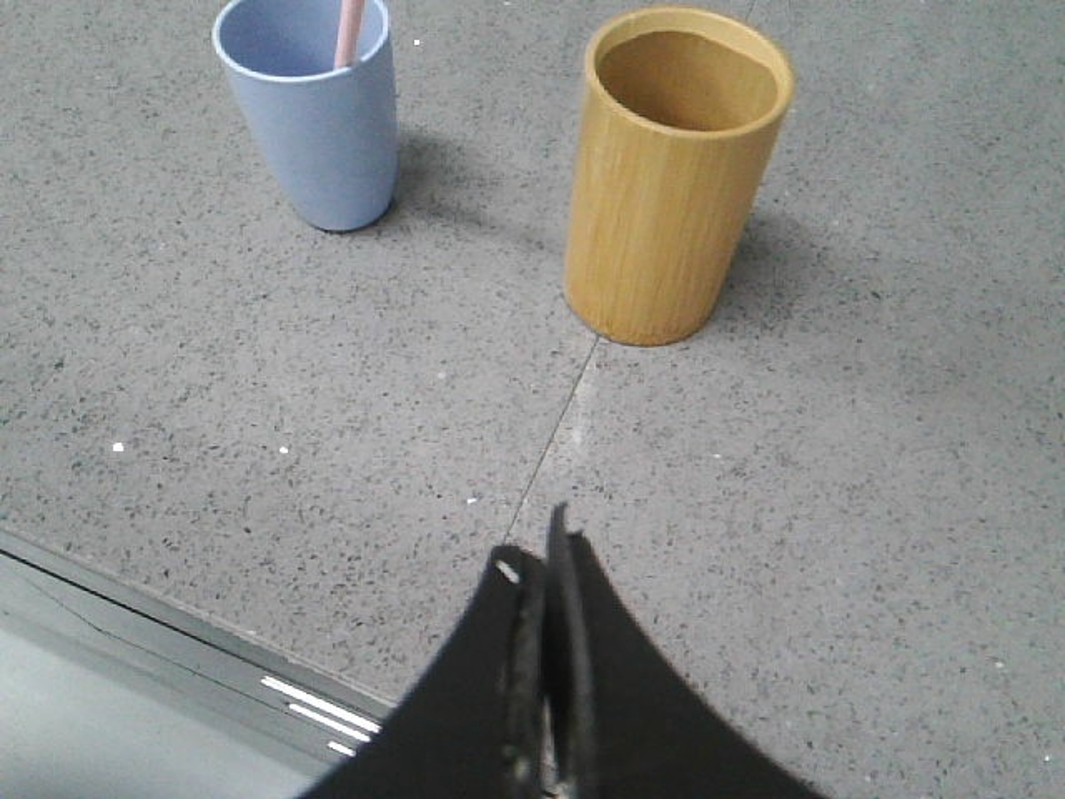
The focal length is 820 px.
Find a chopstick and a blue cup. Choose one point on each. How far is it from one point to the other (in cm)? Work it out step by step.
Chopstick: pixel (351, 30), depth ~ 34.3 cm
Blue cup: pixel (318, 117), depth ~ 36.4 cm
Difference in the image plane ~ 3.5 cm
Depth difference = 36.4 - 34.3 = 2.1 cm
Straight-line distance = sqrt(difference in the image plane**2 + depth difference**2) = sqrt(3.5**2 + 2.1**2) = 4.1 cm
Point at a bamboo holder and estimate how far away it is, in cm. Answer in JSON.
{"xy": [674, 175], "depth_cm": 31.4}
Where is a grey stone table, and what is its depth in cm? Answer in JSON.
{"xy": [866, 501], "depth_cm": 36.2}
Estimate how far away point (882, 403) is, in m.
0.391
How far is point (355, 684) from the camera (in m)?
0.315
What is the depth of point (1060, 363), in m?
0.407
